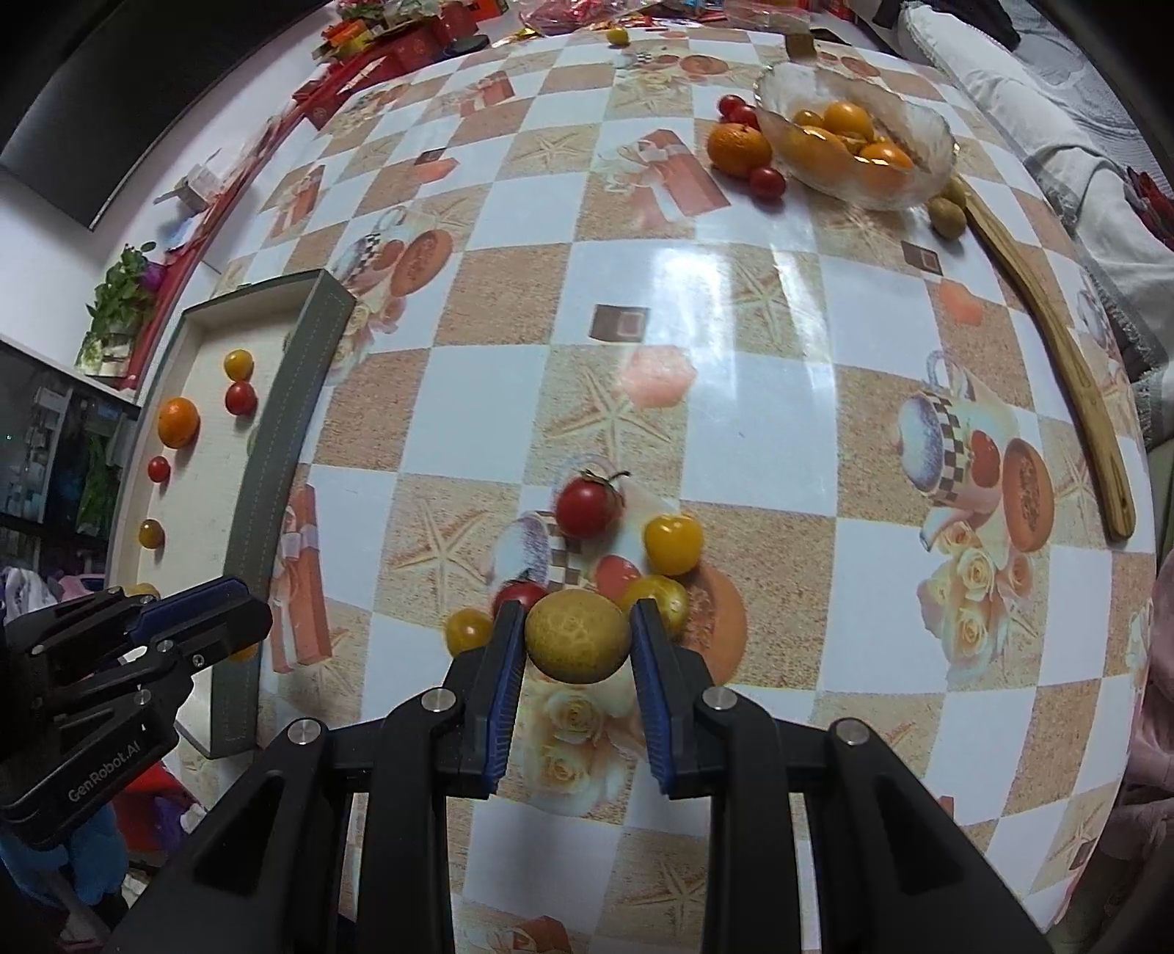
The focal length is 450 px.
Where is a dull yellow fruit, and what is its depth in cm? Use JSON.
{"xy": [577, 634], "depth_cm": 10.6}
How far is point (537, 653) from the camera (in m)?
0.11
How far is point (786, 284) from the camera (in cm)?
17.6
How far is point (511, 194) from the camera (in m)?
0.23
